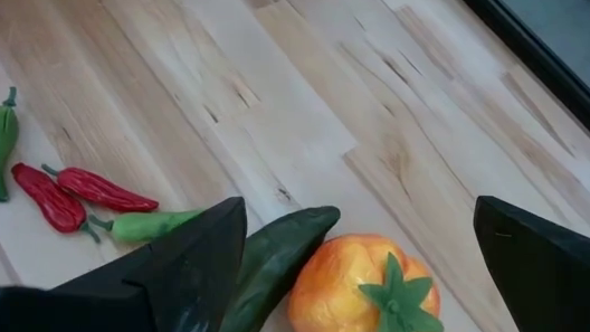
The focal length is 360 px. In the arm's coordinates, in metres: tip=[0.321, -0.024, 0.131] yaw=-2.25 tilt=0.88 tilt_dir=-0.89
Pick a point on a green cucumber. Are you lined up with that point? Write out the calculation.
Green cucumber: at (275, 267)
Going straight down, the gripper lands at: (303, 272)
Error right in the picture ≈ -0.014 m
Error up in the picture ≈ 0.004 m
Picture right, in the arm's axes = (cos(yaw), sin(yaw)) = (cos(-2.25), sin(-2.25)) = (-0.628, -0.778)
Picture up, in the arm's axes = (-sin(yaw), cos(yaw)) = (0.778, -0.628)
Move = error right × picture right + error up × picture up = -0.014 × (-0.628, -0.778) + 0.004 × (0.778, -0.628) = (0.012, 0.008) m
New position = tip + move = (0.321, -0.024) + (0.012, 0.008) = (0.333, -0.016) m
Length of the move = √(0.012² + 0.008²) = 0.014 m
Lined up (within 0.02 m)? 0.014 < 0.02, so yes
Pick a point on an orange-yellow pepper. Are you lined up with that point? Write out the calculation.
Orange-yellow pepper: at (373, 292)
Going straight down, the gripper lands at: (303, 272)
Error right in the picture ≈ 0.029 m
Error up in the picture ≈ -0.012 m
Picture right, in the arm's axes = (cos(yaw), sin(yaw)) = (cos(-2.25), sin(-2.25)) = (-0.628, -0.778)
Picture up, in the arm's axes = (-sin(yaw), cos(yaw)) = (0.778, -0.628)
Move = error right × picture right + error up × picture up = 0.029 × (-0.628, -0.778) + (-0.012) × (0.778, -0.628) = (-0.028, -0.015) m
New position = tip + move = (0.321, -0.024) + (-0.028, -0.015) = (0.293, -0.039) m
Length of the move = √((-0.028)² + (-0.015)²) = 0.032 m
Lined up (within 0.02 m)? 0.032 ≥ 0.02, so no
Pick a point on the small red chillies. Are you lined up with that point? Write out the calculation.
Small red chillies: at (56, 200)
Going straight down, the gripper lands at: (303, 272)
Error right in the picture ≈ -0.138 m
Error up in the picture ≈ 0.036 m
Picture right, in the arm's axes = (cos(yaw), sin(yaw)) = (cos(-2.25), sin(-2.25)) = (-0.628, -0.778)
Picture up, in the arm's axes = (-sin(yaw), cos(yaw)) = (0.778, -0.628)
Move = error right × picture right + error up × picture up = -0.138 × (-0.628, -0.778) + 0.036 × (0.778, -0.628) = (0.115, 0.085) m
New position = tip + move = (0.321, -0.024) + (0.115, 0.085) = (0.436, 0.061) m
Length of the move = √(0.115² + 0.085²) = 0.143 m
Lined up (within 0.02 m)? 0.143 ≥ 0.02, so no
